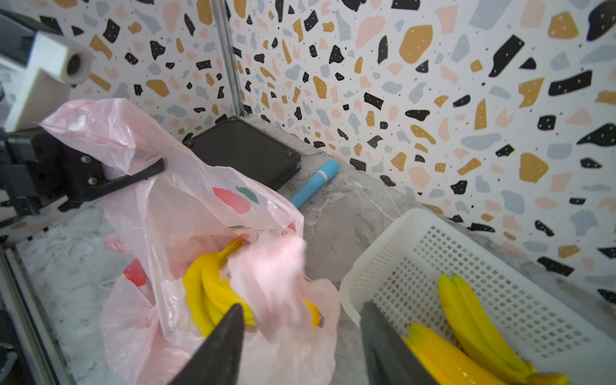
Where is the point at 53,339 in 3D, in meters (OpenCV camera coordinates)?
(-0.438, 0.242, 0.376)

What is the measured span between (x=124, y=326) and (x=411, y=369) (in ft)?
1.461

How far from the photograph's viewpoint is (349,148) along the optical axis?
665 millimetres

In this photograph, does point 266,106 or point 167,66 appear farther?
point 266,106

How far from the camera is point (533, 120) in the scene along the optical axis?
38.4 centimetres

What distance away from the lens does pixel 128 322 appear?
0.344m

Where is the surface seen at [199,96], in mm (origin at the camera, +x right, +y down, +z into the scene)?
(-356, -304, 738)

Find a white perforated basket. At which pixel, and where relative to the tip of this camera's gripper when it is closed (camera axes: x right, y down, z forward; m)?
(433, 239), offset (0.266, 0.042, 0.345)

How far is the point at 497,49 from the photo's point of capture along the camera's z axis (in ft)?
1.199

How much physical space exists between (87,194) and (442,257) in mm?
557

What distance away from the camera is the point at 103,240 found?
0.492 m

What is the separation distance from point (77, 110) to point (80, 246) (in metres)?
0.473

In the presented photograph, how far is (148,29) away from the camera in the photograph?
55.7 cm

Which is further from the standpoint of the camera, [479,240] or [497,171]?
[479,240]

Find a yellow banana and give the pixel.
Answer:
(214,286)

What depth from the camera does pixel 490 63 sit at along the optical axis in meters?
0.380

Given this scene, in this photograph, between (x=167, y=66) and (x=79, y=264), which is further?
(x=167, y=66)

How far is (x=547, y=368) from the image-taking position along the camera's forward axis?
0.352 m

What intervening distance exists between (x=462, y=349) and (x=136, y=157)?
1.810ft
